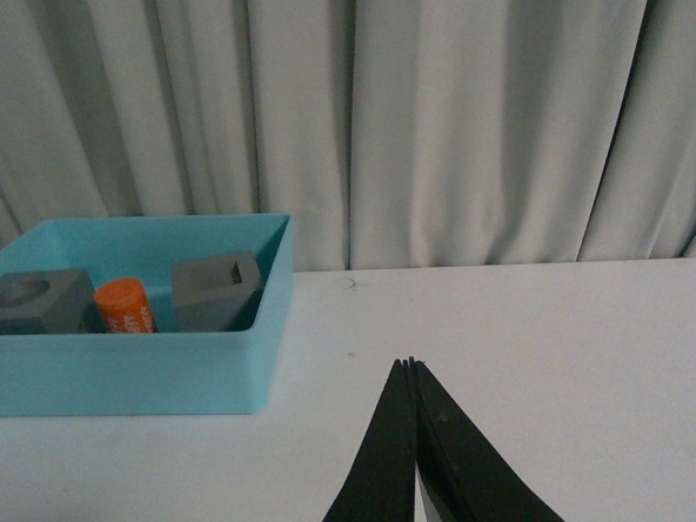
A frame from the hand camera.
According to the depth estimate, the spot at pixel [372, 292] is 608 millimeters from the camera.
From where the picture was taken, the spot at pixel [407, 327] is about 544 millimeters away.
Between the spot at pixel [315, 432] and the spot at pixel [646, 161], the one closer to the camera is the spot at pixel [315, 432].
